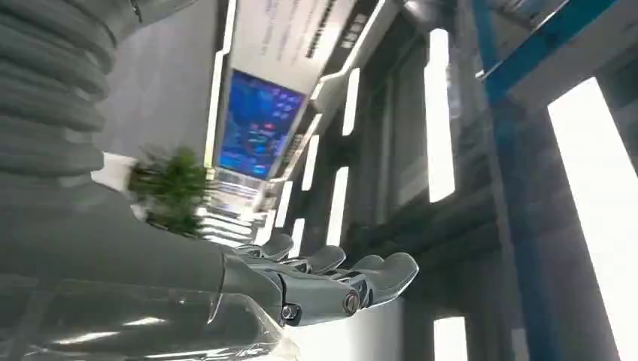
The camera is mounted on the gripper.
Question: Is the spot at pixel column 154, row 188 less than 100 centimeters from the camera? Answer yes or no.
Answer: No.

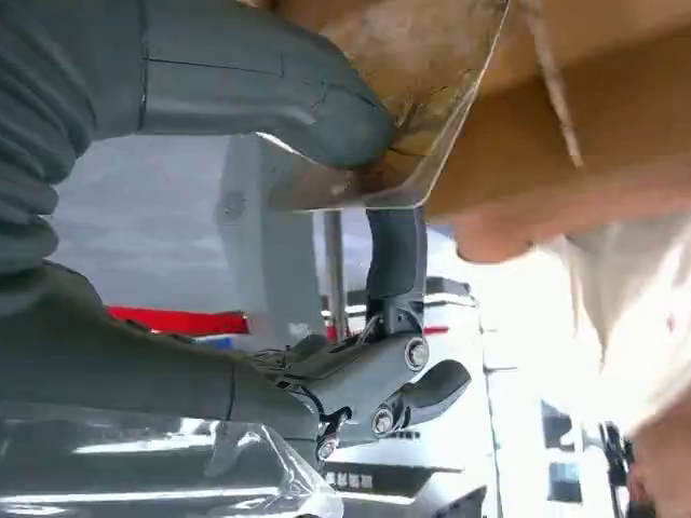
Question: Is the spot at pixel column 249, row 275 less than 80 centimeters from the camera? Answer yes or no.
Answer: No.

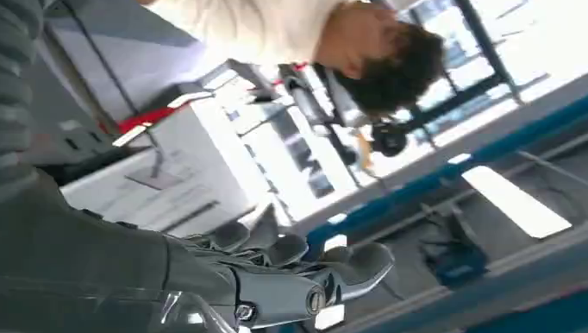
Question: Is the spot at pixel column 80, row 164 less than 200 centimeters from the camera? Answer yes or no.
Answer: Yes.

